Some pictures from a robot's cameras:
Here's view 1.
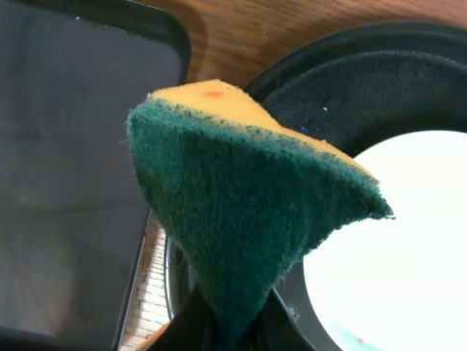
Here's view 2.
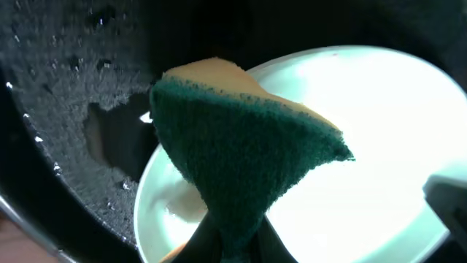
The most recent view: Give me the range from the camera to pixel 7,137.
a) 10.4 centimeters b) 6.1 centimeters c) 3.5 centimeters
a
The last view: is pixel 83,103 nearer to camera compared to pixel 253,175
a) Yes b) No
b
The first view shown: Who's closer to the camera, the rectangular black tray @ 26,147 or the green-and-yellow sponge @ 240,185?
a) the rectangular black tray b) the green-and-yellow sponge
b
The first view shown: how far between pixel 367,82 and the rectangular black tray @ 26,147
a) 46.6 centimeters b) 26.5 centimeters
b
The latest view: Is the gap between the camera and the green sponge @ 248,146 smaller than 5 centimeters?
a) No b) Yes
a
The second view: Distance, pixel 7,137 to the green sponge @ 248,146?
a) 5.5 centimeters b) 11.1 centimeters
b
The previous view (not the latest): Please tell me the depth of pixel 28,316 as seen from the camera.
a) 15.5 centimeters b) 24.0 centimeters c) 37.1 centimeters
b
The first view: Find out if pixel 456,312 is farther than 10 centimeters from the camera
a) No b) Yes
b
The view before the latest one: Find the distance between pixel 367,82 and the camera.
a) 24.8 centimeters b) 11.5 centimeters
a
